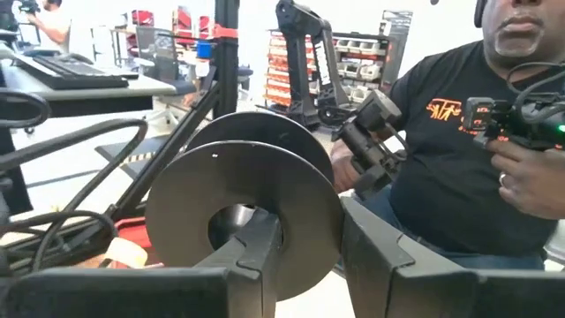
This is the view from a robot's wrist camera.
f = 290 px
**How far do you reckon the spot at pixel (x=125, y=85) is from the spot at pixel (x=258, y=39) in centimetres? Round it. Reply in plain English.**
Best guess: 297 cm.

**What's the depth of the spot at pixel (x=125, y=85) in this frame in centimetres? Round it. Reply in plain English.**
It's 83 cm away.

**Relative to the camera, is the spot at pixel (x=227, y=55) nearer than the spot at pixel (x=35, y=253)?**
No.

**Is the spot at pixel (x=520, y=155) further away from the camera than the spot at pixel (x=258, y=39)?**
No.

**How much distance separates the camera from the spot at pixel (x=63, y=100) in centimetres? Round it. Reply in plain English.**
It's roughly 71 cm from the lens.

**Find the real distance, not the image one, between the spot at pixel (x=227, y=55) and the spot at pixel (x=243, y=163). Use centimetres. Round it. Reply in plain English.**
That's roughly 43 cm.

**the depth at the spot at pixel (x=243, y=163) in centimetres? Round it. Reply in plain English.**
9 cm, roughly.

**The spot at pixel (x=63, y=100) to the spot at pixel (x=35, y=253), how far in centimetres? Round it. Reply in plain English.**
I get 50 cm.

